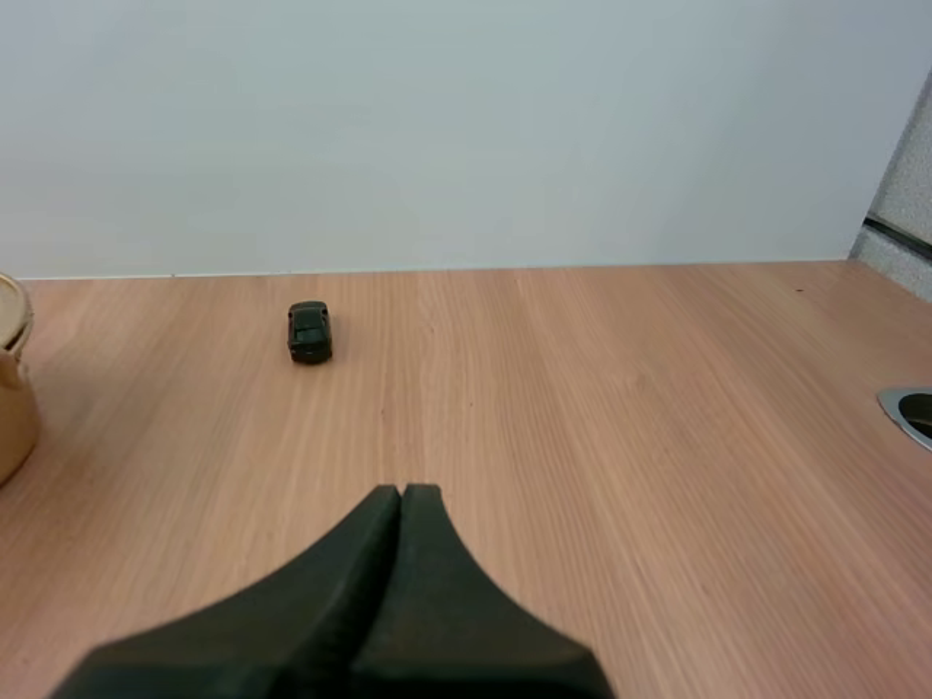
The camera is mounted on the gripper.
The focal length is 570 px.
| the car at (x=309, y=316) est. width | 3cm |
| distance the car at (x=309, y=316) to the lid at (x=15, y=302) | 16cm |
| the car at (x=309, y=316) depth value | 39cm |
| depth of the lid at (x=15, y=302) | 29cm |
